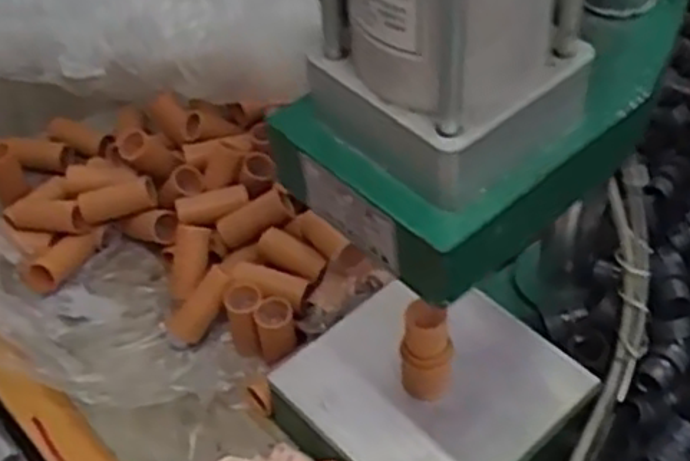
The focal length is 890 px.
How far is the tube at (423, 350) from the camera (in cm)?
43.1
